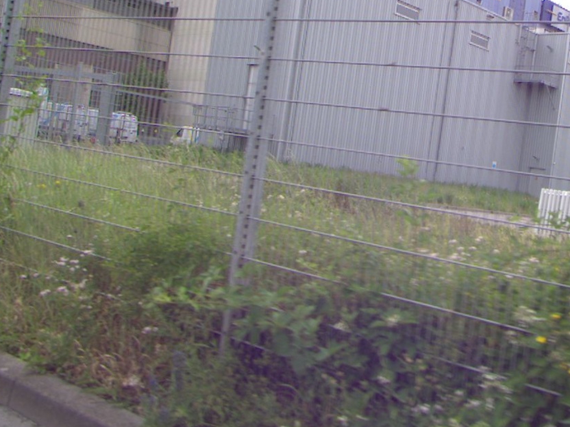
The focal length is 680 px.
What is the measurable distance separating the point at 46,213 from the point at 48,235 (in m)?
0.67

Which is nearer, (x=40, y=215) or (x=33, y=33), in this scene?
(x=33, y=33)

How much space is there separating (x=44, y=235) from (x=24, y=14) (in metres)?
1.56

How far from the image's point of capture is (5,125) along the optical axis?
5143mm

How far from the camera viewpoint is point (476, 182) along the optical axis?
4529 centimetres

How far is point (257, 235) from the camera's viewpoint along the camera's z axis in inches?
144

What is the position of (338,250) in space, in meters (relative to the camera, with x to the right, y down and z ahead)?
(0.34, 0.21, 4.11)

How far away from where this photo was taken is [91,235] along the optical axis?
4833 mm

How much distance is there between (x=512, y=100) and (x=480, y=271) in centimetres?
4570

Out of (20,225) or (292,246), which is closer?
(292,246)

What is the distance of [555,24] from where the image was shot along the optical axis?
97.7 inches

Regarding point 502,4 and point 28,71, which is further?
point 28,71

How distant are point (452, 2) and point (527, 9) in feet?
1.25

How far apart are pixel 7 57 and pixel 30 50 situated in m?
0.36

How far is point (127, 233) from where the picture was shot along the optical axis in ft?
16.0

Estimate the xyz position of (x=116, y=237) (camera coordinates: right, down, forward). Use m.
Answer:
(-1.07, 0.14, 4.85)

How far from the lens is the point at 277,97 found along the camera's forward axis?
3496mm

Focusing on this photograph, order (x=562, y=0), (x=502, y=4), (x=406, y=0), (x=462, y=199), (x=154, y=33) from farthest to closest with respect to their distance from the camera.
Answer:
(x=462, y=199) → (x=154, y=33) → (x=406, y=0) → (x=502, y=4) → (x=562, y=0)

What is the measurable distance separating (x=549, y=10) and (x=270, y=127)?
5.22 feet

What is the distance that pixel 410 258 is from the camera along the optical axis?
424 cm

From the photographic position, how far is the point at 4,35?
16.9 feet

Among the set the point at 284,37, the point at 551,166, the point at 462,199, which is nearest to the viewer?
the point at 284,37

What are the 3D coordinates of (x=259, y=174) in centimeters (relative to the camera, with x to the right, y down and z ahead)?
(-11, -20, 359)
